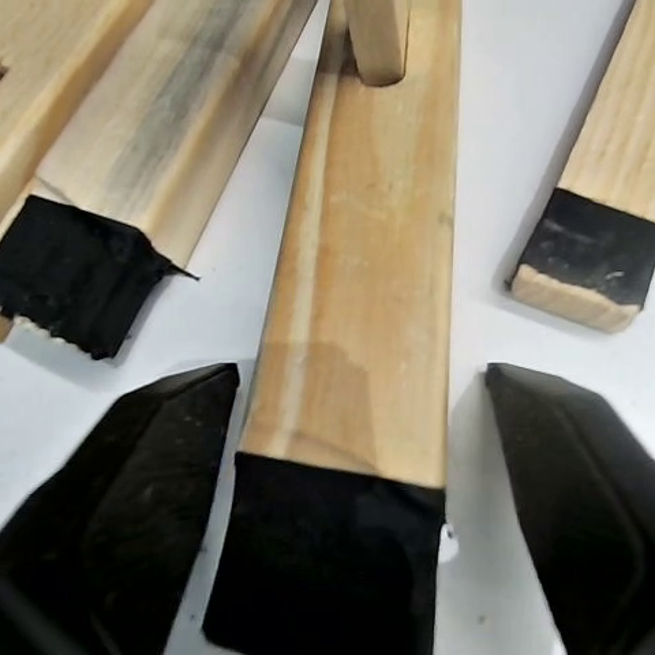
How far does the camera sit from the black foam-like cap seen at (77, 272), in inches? about 3.8 inches
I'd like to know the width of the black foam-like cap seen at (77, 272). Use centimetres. about 3.6 centimetres
